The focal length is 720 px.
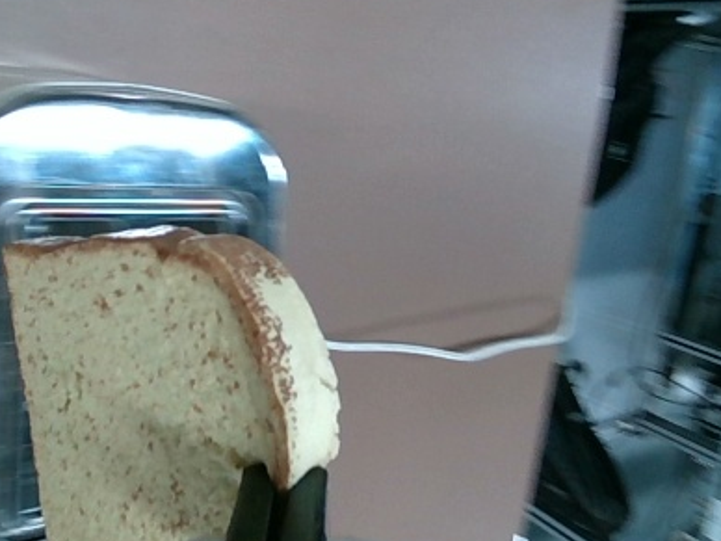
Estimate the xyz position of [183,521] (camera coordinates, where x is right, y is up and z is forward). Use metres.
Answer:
(-0.046, -0.065, 0.186)

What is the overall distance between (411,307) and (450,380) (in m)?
0.105

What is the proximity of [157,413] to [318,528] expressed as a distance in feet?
0.233

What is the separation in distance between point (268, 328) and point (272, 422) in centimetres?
2.1

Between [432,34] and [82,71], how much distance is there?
293mm

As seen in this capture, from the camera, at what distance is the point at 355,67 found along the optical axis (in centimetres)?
56.5

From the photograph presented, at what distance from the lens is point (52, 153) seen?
0.920ft

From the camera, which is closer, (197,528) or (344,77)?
(197,528)

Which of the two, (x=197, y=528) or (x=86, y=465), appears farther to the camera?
(x=86, y=465)

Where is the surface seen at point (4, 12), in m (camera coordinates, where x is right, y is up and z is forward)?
(-0.210, 0.152, 0.407)

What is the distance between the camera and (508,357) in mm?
771

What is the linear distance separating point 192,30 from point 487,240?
1.170ft

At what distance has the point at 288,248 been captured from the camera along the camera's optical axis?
0.573 metres

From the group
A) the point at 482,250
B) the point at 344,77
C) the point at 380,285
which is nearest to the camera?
the point at 344,77

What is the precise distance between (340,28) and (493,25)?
0.165 metres

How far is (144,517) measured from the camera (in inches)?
7.67

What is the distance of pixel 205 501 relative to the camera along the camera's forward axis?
178 millimetres

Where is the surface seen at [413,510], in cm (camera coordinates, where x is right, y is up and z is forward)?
(5.3, -24.3, 74.3)

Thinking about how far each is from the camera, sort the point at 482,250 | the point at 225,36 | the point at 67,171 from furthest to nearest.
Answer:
the point at 482,250, the point at 225,36, the point at 67,171

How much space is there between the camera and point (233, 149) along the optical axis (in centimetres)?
32.9

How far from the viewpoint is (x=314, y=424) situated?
15.9 cm

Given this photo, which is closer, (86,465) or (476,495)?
(86,465)

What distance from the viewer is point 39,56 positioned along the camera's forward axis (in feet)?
1.395
